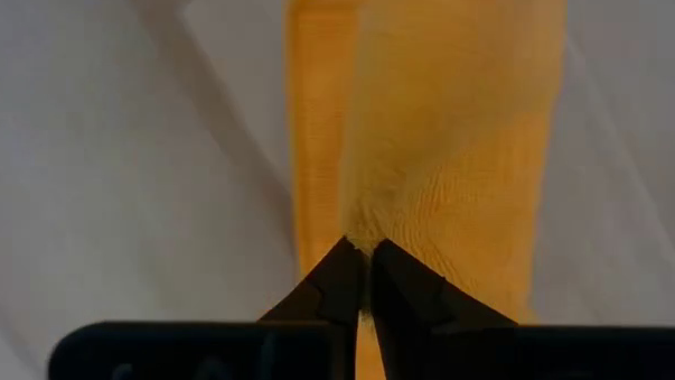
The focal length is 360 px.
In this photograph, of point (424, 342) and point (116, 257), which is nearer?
point (424, 342)

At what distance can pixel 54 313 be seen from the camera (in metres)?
0.154

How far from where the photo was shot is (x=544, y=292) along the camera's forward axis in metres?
0.166

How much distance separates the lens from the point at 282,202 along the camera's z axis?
15.6 cm

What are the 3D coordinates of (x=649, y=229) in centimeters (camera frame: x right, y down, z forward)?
(14.5, 1.8, 16.7)

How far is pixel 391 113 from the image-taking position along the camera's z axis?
127mm

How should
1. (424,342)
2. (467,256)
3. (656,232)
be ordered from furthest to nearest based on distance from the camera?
(656,232), (467,256), (424,342)

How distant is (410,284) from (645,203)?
0.520 feet

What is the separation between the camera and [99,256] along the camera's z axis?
15.4cm

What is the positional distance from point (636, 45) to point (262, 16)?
0.164 m

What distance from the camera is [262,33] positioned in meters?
0.151

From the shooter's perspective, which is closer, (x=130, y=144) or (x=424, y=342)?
(x=424, y=342)

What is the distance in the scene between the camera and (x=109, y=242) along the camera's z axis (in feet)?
0.504

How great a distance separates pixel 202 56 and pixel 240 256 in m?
0.085

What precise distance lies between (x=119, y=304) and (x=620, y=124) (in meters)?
0.236

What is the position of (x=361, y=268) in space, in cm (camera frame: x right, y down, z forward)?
(0.6, 2.0, 9.2)

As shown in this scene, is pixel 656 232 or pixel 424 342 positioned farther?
pixel 656 232

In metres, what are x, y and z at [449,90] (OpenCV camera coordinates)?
(0.041, -0.037, 0.134)

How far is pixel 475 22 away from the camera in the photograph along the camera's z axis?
0.438 ft

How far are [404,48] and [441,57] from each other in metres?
0.014

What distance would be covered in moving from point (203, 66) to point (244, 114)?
0.026m

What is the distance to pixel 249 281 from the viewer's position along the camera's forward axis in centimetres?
15.8

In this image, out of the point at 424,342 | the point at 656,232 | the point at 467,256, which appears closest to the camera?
the point at 424,342
